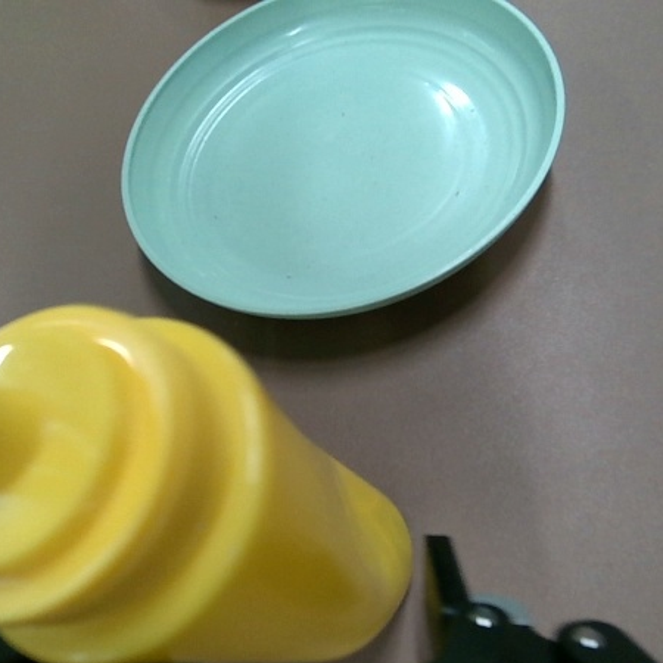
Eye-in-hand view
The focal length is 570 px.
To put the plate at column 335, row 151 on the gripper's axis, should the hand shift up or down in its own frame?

Move the gripper up.

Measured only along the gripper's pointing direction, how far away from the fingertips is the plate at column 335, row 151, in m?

I'd say 0.123 m.

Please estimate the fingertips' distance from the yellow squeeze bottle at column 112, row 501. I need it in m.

0.114 m from the fingertips.

